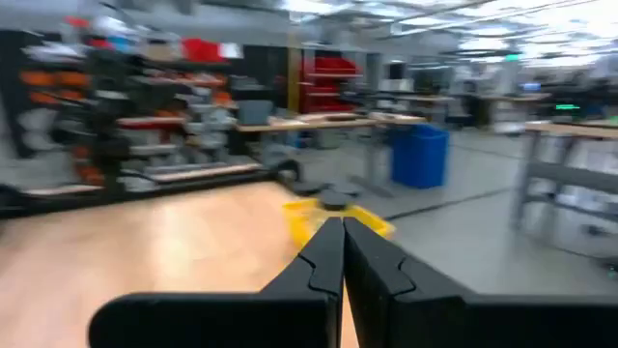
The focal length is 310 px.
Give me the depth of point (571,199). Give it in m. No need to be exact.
Close to 2.4 metres.
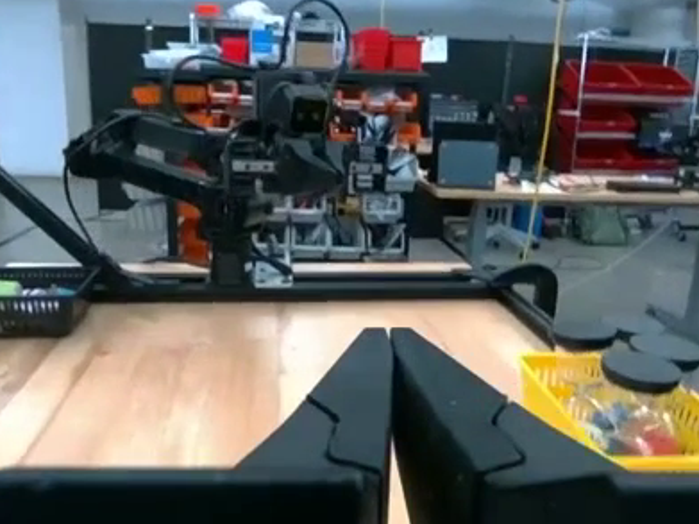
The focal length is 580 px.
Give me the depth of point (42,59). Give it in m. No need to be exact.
Close to 4.5 metres.
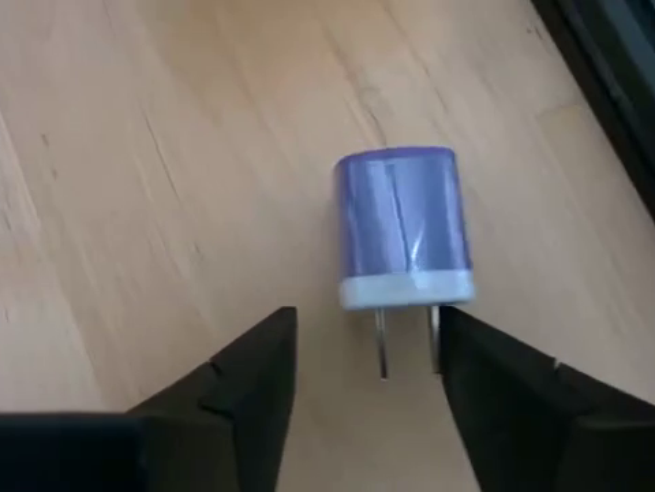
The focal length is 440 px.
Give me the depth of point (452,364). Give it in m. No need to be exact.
Close to 0.1 metres.
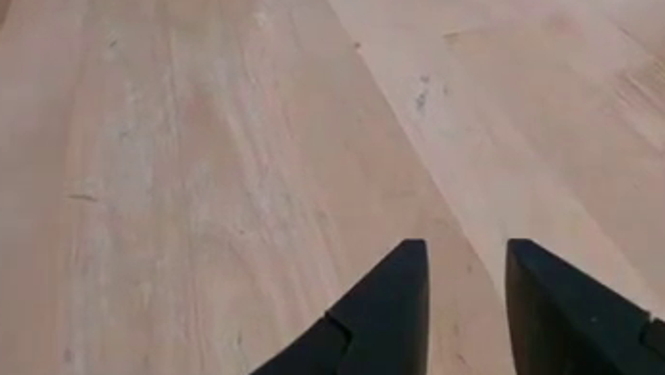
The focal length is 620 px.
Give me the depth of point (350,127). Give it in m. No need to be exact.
Close to 0.3 metres.
